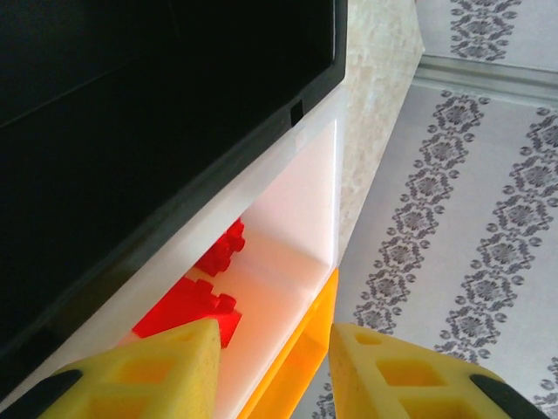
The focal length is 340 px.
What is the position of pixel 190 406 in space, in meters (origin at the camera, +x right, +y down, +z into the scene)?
(-0.016, 0.037, 0.064)

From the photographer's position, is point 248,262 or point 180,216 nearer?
point 180,216

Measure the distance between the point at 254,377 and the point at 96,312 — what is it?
4.68 inches

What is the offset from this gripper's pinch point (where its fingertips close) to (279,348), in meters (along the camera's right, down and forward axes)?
(0.002, 0.038, 0.088)

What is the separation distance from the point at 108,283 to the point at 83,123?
61 mm

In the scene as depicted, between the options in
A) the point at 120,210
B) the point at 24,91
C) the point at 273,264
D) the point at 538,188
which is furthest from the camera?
the point at 538,188

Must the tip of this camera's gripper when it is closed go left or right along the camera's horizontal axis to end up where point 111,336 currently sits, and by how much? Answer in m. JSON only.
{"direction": "left", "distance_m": 0.037}

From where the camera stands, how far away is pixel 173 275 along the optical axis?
86mm

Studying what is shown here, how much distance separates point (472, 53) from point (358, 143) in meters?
0.246

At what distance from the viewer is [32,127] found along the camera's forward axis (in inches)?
4.23

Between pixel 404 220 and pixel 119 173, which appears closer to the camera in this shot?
pixel 119 173

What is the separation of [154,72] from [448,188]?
52.2cm

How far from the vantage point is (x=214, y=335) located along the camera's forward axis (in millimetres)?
84

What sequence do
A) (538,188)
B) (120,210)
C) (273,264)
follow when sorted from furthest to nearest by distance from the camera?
(538,188)
(273,264)
(120,210)

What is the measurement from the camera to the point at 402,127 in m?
0.574

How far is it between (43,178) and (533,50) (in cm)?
55.9

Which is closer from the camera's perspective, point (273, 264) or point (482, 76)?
point (273, 264)

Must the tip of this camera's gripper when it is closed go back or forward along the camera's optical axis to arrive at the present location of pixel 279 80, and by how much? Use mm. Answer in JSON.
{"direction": "forward", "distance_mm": 21}

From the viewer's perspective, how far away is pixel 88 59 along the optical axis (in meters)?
0.123

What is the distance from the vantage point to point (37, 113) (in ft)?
0.373

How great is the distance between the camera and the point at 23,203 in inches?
3.25

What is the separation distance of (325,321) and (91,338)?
0.687ft

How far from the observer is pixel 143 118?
10.5 centimetres

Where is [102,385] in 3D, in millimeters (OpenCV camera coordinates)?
(-30, 30, 59)

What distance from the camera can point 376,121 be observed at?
437mm

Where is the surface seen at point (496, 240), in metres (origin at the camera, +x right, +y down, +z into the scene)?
(0.331, 0.042, 0.504)

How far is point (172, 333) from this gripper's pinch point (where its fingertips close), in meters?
0.028
